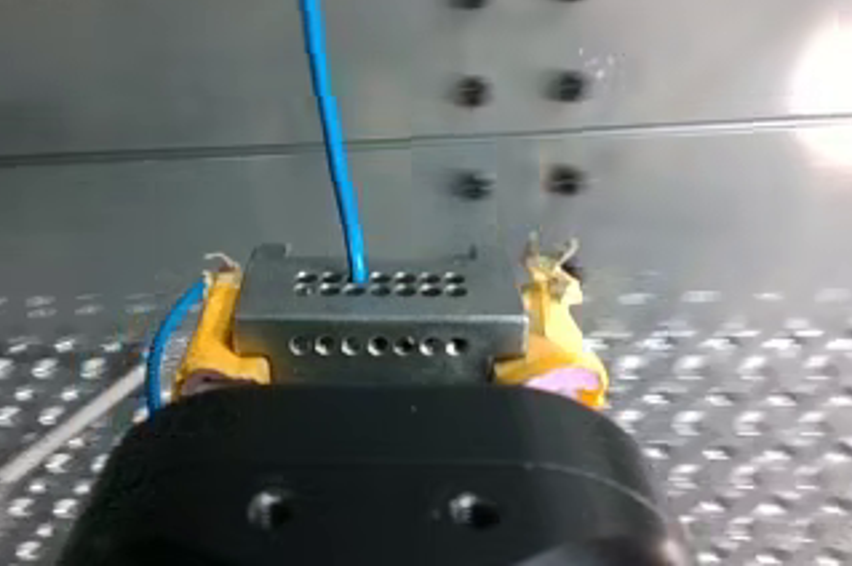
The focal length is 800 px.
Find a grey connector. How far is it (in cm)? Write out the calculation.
Location: (375, 308)
Opposite edges: (236, 315), (524, 315)
Size in pixels = 524 - 236 = 288 px
Real size ≈ 4.3 cm
Distance from the camera = focal length · real size / size in pixels = 800 · 4.3 / 288 = 11.9 cm
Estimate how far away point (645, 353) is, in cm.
29.3
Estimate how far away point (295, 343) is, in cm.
12.2
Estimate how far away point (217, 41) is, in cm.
29.5
